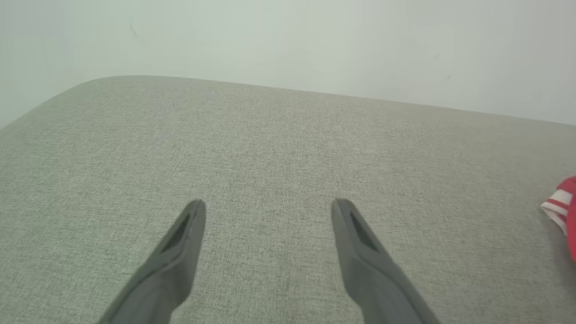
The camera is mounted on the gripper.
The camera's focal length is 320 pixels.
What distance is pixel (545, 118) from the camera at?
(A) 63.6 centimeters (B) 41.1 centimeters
A
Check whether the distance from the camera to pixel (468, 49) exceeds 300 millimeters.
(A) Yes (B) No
A
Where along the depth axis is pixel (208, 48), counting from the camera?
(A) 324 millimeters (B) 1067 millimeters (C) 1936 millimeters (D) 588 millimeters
D
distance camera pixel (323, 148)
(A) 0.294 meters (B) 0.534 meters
A
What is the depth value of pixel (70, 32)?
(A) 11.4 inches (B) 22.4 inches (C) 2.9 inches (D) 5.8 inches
B
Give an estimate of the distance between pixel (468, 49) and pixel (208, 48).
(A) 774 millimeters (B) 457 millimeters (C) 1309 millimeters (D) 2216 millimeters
B
